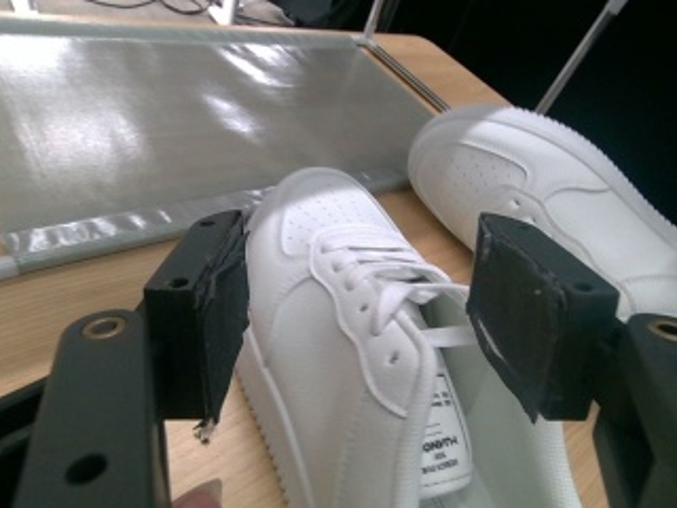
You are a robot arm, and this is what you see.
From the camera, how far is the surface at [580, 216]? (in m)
0.293 m
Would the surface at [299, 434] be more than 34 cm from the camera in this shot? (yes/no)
no
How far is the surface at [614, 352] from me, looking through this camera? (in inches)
3.0 in
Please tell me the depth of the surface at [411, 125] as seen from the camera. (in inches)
19.1 in
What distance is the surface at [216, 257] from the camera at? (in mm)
88 mm
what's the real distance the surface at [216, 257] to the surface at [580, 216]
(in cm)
27.2 cm
